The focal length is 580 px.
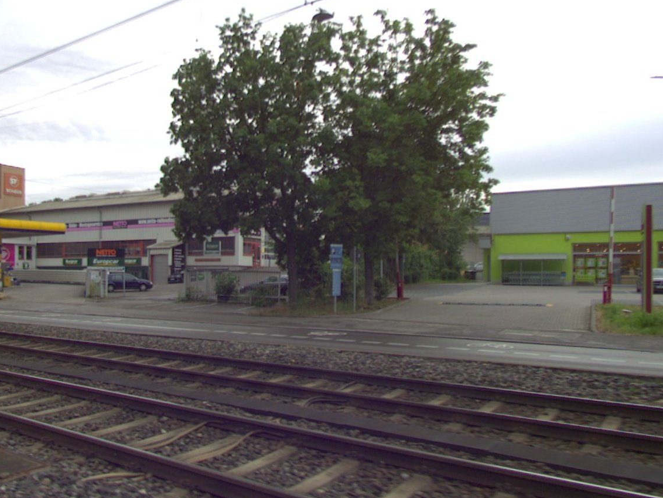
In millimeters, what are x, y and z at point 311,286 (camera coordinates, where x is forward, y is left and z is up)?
(32671, 1178, -2031)

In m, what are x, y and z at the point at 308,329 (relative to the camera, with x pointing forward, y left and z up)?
(19.30, 0.76, -2.55)

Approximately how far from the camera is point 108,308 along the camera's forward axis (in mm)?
28938

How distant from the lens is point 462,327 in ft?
64.4

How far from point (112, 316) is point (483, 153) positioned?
16.8 metres

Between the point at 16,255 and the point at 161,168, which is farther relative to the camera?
the point at 16,255

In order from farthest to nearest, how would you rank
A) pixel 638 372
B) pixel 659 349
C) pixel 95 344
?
pixel 659 349 → pixel 95 344 → pixel 638 372

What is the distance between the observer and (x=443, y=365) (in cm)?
959

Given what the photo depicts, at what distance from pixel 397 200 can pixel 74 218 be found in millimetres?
59475

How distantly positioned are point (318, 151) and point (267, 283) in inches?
418

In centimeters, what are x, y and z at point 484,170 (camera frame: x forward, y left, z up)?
(2548, -612, 313)

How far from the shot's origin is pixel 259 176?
21.1m

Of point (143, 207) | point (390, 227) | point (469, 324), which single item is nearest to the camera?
point (469, 324)

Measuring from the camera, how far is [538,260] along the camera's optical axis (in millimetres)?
51516

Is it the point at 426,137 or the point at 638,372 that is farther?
the point at 426,137

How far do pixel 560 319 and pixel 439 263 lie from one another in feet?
154

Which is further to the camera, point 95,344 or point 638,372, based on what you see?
point 95,344

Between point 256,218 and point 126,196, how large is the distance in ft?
195

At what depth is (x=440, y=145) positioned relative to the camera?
24.8 meters

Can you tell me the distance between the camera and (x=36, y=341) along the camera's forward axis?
13669 mm

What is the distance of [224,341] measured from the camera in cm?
1413

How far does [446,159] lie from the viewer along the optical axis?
26.2 m

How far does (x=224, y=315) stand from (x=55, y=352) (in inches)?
534
